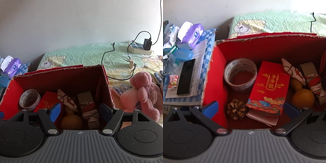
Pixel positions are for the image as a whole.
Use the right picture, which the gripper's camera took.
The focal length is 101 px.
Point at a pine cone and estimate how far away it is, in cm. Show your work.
Position in the image: (237, 109)
Endpoints: (229, 102), (244, 116)
Apparent size = sqrt((244 - 229)**2 + (116 - 102)**2) = 21 px
Physical size ~ 4.7 cm
Distance = focal length * physical size / apparent size = 101 * 4.7 / 21 = 22.6 cm
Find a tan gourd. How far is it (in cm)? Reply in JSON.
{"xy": [302, 97], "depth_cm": 20.4}
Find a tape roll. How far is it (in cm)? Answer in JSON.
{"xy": [240, 74], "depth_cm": 30.8}
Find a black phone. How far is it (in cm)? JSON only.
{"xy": [186, 77], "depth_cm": 34.5}
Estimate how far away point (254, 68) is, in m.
0.24
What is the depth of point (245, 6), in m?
0.46
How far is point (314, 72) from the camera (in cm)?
24.5
